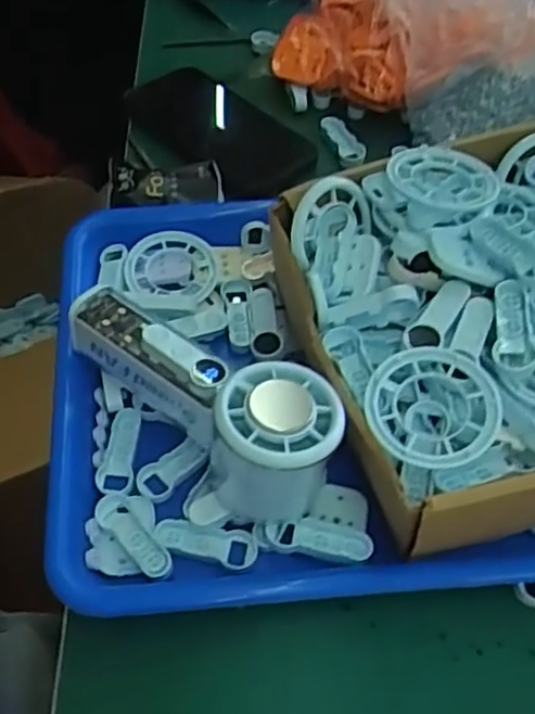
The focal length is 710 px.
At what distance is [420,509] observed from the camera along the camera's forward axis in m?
0.294

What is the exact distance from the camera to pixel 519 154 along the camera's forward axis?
40.4 cm

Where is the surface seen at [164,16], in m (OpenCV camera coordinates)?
(-0.092, -0.302, 0.627)

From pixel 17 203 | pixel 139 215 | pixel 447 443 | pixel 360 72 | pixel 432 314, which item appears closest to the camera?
pixel 447 443

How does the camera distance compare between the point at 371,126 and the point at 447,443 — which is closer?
the point at 447,443

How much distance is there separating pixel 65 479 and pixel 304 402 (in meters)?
0.124

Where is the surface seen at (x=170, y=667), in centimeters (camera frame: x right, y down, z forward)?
(-4.5, 14.3, 32.4)

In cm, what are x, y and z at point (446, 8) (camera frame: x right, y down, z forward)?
(11.8, -23.1, 48.2)

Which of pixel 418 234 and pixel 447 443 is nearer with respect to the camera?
pixel 447 443

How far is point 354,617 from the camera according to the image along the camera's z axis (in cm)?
34.3

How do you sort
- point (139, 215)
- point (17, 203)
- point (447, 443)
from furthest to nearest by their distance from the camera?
point (17, 203) → point (139, 215) → point (447, 443)

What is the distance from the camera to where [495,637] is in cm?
34.2

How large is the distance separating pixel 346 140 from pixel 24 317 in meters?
0.548

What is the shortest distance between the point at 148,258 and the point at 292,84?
20.1cm

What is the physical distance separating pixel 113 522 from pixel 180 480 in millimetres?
40

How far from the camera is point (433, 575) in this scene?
1.067 feet

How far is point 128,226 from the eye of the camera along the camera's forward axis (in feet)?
1.453

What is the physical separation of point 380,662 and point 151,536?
122 mm

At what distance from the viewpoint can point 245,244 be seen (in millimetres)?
454

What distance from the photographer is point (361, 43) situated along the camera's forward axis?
523 mm

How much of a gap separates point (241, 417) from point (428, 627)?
137 mm

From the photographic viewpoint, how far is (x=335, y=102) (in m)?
0.536
